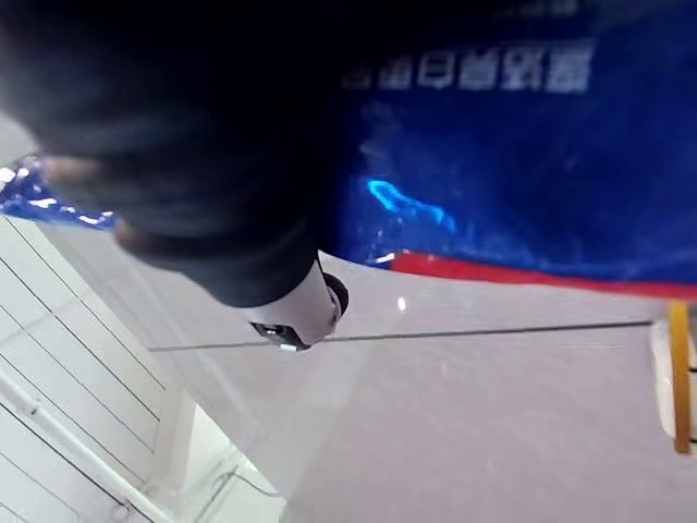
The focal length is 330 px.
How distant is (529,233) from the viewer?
0.079 metres

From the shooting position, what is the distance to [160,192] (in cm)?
7.4

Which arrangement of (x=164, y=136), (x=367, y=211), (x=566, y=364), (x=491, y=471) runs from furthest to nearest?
(x=491, y=471), (x=566, y=364), (x=367, y=211), (x=164, y=136)

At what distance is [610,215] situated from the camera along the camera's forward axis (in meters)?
0.073

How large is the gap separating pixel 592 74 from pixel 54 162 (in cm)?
11.9

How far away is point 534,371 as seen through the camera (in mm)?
529

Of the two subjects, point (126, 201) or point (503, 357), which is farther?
point (503, 357)

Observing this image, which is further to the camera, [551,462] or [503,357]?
[551,462]

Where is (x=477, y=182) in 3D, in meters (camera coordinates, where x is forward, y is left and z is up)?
(0.080, -0.034, 0.023)

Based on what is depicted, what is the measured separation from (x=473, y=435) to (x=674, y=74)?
0.741 metres

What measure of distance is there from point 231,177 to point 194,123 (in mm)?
13

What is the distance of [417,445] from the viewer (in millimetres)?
771

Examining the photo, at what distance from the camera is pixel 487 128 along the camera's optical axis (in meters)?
0.075

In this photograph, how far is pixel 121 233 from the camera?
0.289ft

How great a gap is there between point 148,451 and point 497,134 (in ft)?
6.373

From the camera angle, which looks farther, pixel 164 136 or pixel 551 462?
pixel 551 462

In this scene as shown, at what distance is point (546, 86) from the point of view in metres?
0.070

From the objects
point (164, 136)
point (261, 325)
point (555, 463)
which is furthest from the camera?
point (555, 463)

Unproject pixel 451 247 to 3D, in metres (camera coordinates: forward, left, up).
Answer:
(0.088, -0.030, 0.007)

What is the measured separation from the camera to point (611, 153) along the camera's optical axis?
6.8cm

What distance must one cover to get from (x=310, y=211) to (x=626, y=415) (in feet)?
2.114

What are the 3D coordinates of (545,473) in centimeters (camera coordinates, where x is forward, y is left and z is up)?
(63.8, -40.1, -38.6)
